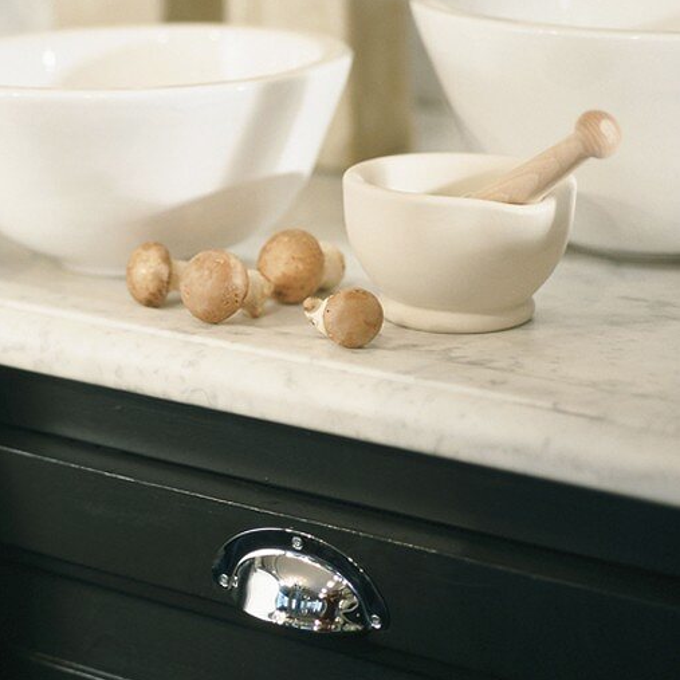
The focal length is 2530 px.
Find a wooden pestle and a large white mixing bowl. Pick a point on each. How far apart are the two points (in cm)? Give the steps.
Wooden pestle: at (557, 161), depth: about 138.6 cm
Large white mixing bowl: at (130, 134), depth: about 145.1 cm
Gap across the image: about 23.5 cm
Depth gap = 145.1 - 138.6 = 6.5 cm
Distance = sqrt(gap across the image^2 + depth gap^2) = sqrt(23.5^2 + 6.5^2) = 24.4 cm
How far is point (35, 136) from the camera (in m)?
1.457
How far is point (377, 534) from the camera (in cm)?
138.6
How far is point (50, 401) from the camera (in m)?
1.484
